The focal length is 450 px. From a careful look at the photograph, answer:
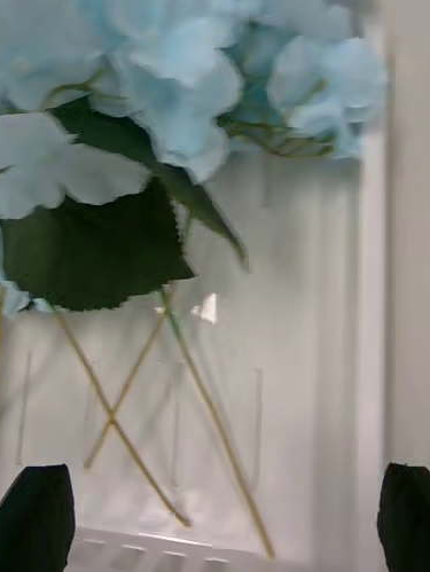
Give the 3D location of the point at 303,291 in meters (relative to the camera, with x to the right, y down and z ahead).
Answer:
(0.055, 0.003, 0.280)

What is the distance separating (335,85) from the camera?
228 millimetres

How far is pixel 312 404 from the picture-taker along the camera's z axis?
0.272 m

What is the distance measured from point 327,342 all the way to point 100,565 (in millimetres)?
178

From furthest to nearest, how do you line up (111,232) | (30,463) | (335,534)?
(30,463)
(335,534)
(111,232)

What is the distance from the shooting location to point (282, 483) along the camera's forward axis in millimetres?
272

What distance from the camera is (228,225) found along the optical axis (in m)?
0.293

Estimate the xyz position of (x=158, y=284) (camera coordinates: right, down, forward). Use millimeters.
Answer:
(-29, -1, 234)

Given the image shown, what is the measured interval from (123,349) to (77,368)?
34mm

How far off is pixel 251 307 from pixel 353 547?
14.5 cm

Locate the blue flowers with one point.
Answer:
(162, 49)

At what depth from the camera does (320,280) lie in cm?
27.9

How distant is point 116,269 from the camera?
22.0 cm

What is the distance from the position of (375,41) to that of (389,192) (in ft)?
0.301

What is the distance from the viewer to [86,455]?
297 mm

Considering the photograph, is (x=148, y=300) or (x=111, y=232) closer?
(x=111, y=232)

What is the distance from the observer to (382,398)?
9.40 inches
